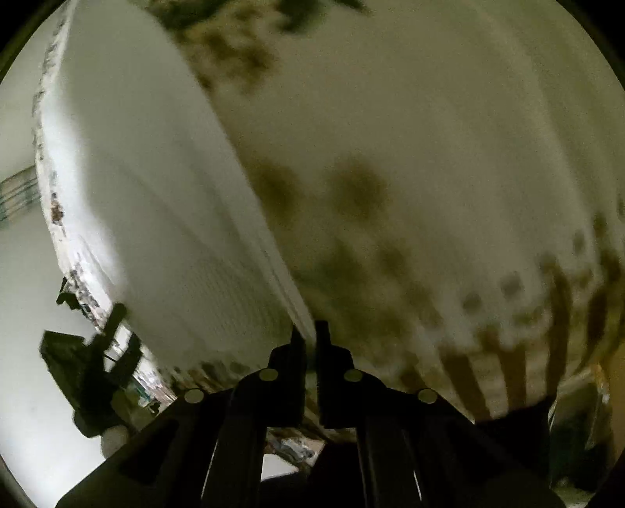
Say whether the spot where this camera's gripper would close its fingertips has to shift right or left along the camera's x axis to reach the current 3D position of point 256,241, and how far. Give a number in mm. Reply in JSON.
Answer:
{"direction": "left", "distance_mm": 26}

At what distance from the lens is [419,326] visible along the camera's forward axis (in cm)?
9.5

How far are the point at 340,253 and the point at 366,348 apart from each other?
51mm

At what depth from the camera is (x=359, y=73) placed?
0.061 m

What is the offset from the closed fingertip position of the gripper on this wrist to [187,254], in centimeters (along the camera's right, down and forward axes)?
(-7.6, -4.6, 0.5)

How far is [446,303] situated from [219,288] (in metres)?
0.120

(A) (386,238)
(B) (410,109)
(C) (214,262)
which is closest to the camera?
(B) (410,109)

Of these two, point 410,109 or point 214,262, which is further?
point 214,262

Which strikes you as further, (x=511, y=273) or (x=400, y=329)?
(x=400, y=329)

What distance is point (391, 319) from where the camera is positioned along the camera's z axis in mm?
99

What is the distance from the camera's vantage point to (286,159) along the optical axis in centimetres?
8.8

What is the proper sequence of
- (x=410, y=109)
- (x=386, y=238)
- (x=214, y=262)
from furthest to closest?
(x=214, y=262) → (x=386, y=238) → (x=410, y=109)

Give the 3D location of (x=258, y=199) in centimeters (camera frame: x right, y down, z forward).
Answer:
(-2.3, -3.1, 10.2)

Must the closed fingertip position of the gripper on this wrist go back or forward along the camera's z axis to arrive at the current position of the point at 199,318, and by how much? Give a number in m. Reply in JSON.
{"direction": "forward", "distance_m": 0.030}

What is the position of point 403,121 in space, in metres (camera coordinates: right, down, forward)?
(0.031, -0.049, 0.064)

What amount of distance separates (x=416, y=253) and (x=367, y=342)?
51 mm

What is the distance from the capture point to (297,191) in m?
0.093

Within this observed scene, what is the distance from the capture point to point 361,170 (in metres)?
0.078

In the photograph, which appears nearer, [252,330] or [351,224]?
[351,224]

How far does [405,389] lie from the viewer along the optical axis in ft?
0.373

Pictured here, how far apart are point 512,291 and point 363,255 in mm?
65

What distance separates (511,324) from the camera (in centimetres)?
7.4

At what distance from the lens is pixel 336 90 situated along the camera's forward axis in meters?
0.067

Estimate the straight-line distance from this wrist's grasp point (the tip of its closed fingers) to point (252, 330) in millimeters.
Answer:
39

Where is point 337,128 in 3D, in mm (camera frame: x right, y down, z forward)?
(10, -50, 74)

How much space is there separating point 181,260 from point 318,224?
0.318ft

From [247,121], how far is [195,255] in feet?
0.272
